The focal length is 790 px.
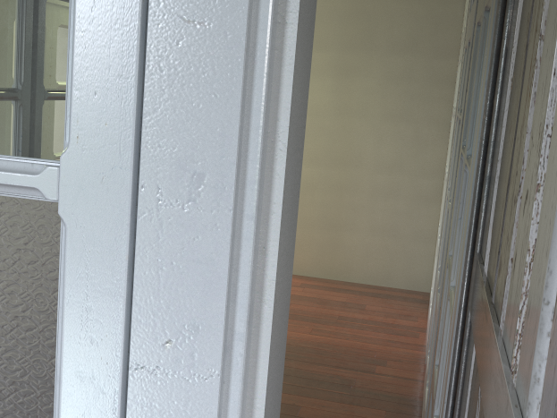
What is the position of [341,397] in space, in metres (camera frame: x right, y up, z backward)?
(0.36, -1.07, -4.51)

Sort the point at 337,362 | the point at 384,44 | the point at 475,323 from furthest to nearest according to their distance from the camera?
1. the point at 384,44
2. the point at 337,362
3. the point at 475,323

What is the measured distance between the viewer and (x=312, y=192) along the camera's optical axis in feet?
23.7

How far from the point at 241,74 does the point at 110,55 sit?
0.13m

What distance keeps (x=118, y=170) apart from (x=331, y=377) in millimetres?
4217

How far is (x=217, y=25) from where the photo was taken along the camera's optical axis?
2.31 ft

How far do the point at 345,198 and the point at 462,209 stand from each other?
4.66 meters

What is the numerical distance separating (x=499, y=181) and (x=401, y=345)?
4265 millimetres

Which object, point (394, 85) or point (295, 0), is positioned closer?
point (295, 0)

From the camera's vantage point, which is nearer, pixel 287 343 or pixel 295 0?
pixel 295 0

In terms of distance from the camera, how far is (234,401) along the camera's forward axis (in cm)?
76

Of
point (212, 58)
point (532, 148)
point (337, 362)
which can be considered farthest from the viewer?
point (337, 362)

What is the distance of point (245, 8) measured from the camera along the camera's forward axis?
70 centimetres

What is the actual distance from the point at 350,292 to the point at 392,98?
1.71 metres

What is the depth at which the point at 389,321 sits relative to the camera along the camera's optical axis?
611 cm

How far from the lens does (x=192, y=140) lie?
28.5 inches

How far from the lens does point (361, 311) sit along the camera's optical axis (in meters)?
6.31

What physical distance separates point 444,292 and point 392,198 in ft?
13.3

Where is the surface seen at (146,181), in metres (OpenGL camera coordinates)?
(-0.12, 0.03, -0.74)

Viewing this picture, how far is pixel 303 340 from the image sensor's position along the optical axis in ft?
17.9

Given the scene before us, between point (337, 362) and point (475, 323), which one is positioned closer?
point (475, 323)

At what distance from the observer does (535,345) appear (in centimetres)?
80

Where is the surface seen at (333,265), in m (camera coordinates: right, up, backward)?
(0.49, -0.51, -7.27)
